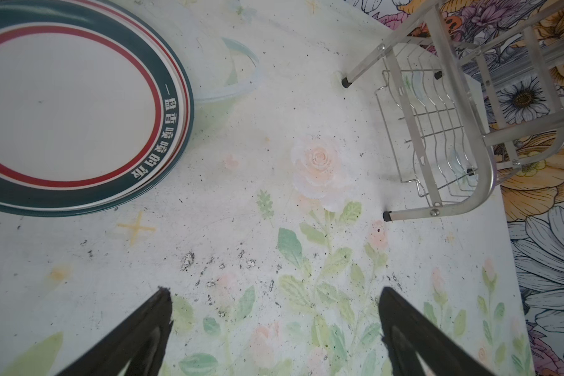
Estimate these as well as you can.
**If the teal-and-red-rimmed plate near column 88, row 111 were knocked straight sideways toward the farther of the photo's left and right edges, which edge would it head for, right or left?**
Right

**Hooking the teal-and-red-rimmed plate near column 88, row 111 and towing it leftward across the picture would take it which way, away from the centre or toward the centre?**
Away from the centre

